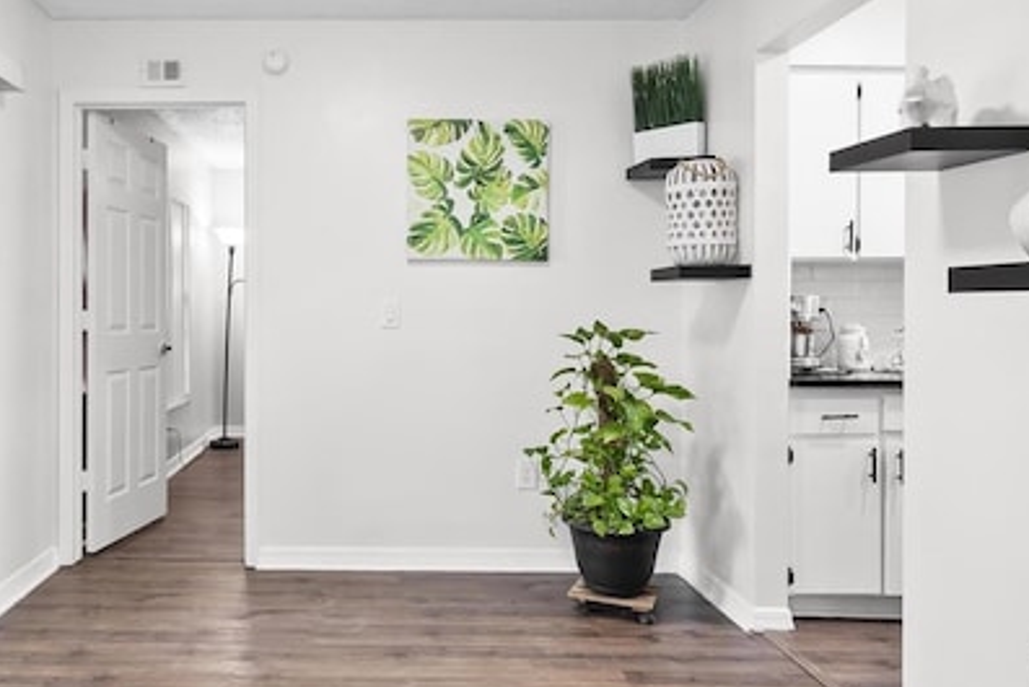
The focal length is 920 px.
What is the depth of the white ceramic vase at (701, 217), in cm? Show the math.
Edge pixels: (701, 156), (701, 264)
Real size ~ 39.4 cm
Apparent size = 264 - 156 = 108 px
Distance from the camera = focal length * real size / apparent size = 920 * 39.4 / 108 = 335.6 cm
